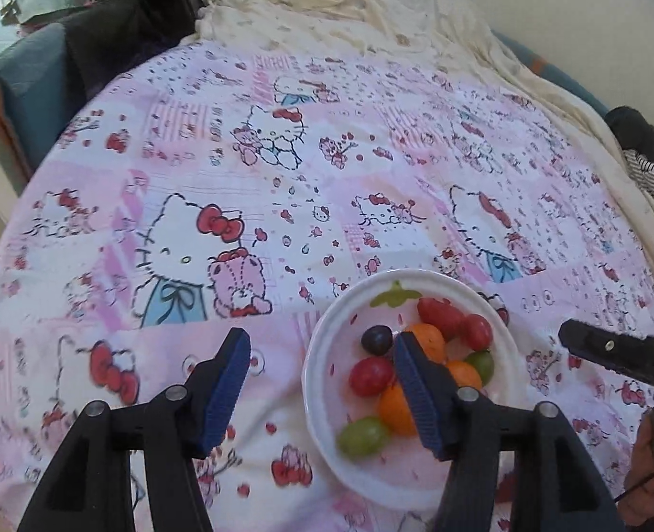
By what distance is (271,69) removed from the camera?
48.0cm

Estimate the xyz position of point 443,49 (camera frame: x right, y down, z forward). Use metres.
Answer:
(0.443, -0.807, 0.821)

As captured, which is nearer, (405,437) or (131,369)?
(131,369)

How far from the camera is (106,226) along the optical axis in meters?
0.198

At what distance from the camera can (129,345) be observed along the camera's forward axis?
0.166m

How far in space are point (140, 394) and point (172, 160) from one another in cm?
22.9

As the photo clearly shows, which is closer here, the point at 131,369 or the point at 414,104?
the point at 131,369

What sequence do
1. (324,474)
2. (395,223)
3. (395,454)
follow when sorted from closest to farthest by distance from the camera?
(324,474), (395,454), (395,223)

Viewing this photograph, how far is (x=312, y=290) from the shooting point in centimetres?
22.9

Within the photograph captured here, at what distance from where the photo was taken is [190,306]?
0.632 ft

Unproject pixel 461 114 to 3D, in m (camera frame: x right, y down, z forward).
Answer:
(0.257, -0.286, 0.466)

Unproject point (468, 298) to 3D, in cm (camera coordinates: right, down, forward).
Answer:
(13.1, 3.0, 25.1)

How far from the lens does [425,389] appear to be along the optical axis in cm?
8.1

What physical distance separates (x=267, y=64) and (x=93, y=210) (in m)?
0.488

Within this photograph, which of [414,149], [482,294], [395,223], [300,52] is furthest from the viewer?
[300,52]

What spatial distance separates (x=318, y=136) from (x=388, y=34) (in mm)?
851

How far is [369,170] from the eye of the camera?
33.3cm

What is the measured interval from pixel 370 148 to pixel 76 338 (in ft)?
1.220

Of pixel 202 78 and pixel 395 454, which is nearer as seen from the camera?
pixel 395 454

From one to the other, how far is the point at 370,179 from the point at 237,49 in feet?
1.704

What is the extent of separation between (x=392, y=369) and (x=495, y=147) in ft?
1.454

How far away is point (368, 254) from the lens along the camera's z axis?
0.257 metres

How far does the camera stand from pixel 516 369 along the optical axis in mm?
217
